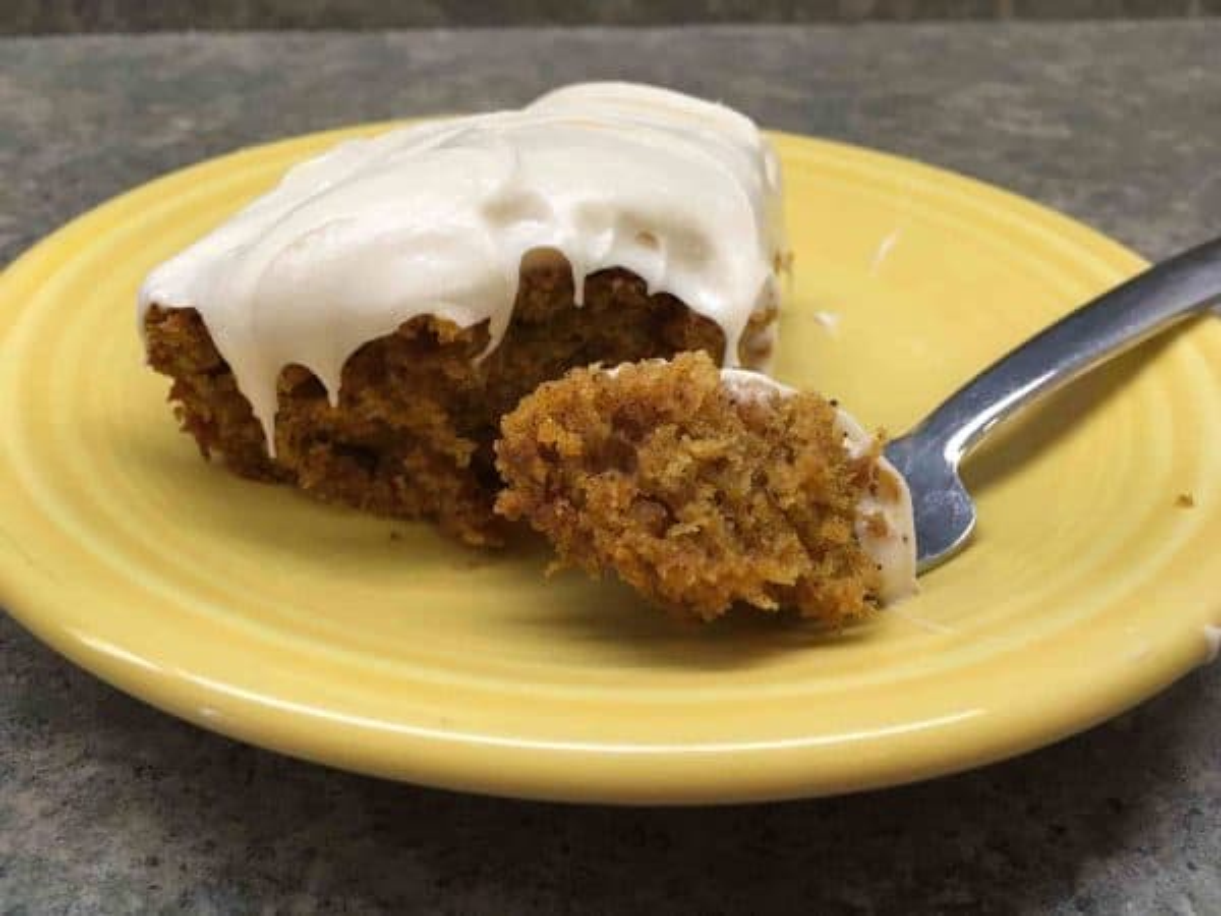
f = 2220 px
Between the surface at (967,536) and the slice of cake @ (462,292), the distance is seventy-four millimetres.
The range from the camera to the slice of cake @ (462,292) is two hundred ninety-one millimetres.
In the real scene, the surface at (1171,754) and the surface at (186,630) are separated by one hundred twenty-five millimetres, point to point.
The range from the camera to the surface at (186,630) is two hundred fifty-five millimetres.
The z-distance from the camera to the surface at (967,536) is two hundred ninety-three millimetres.
